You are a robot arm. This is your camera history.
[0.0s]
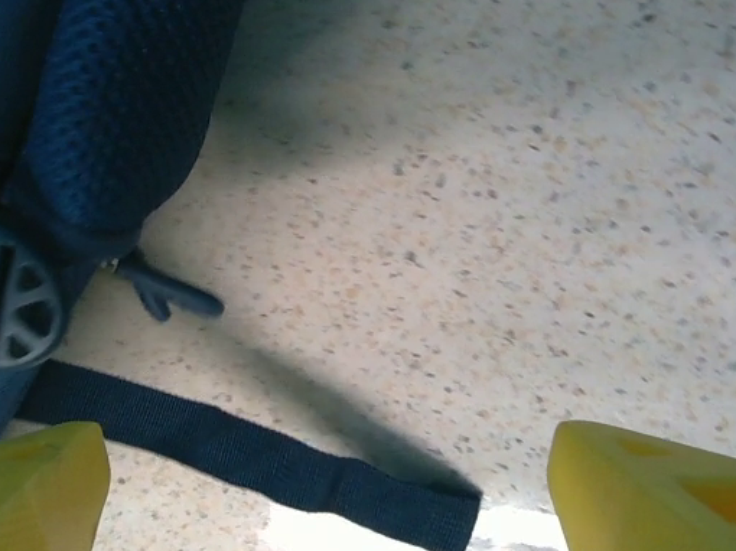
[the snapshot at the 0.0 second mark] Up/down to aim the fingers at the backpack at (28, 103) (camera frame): up
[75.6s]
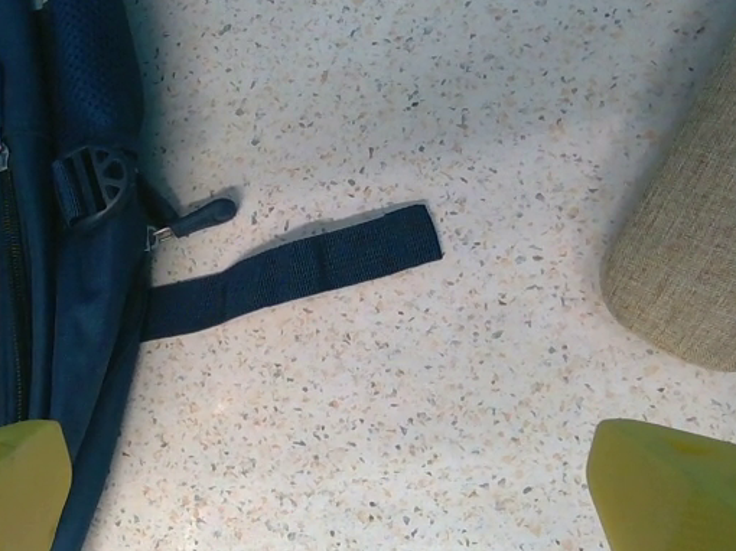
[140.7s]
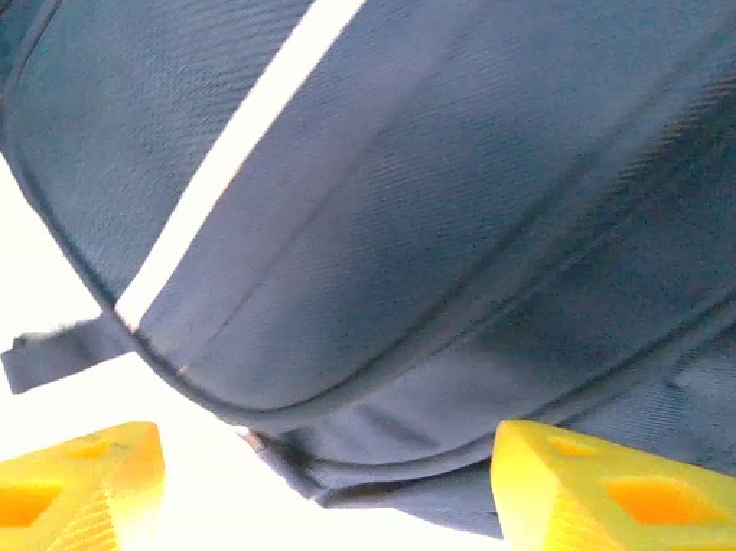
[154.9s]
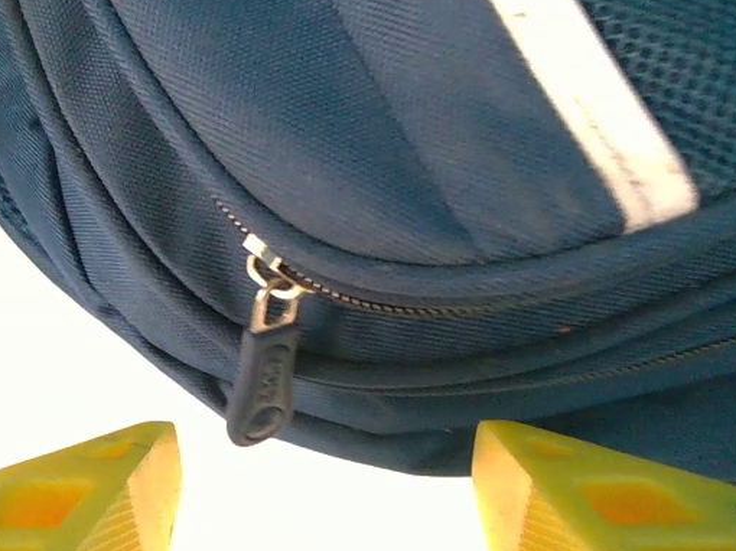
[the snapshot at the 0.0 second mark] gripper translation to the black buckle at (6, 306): 3 in to the left, then 0 in up, then 1 in forward
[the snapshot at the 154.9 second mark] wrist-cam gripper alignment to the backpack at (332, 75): 0 in to the right, then 2 in up
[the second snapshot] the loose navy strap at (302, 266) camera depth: 10 in
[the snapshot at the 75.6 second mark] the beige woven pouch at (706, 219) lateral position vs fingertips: 5 in to the right
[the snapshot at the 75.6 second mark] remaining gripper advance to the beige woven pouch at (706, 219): 4 in
